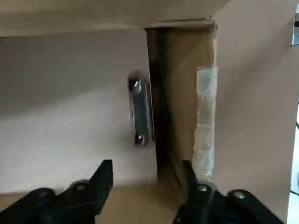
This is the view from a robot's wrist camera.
Depth aside, aligning with the pale sheet @ x=61, y=108 needs a move of 116 mm to the left and 35 mm up.
